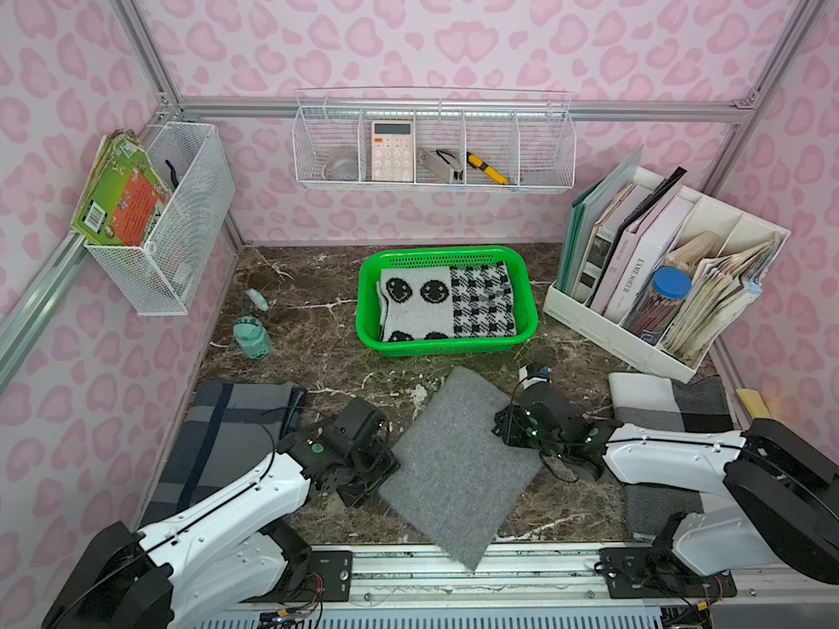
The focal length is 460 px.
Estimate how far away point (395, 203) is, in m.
1.182
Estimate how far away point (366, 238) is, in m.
1.269
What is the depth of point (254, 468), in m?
0.555
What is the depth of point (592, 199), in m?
0.863
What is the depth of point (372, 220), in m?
1.220
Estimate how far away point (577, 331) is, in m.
1.047
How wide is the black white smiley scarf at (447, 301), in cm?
18.4
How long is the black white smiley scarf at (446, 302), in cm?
29.2
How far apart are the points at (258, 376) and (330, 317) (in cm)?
20.1
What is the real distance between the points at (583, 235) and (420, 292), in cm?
37.8
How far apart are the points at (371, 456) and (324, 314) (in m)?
0.424
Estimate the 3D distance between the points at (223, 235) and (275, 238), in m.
0.128
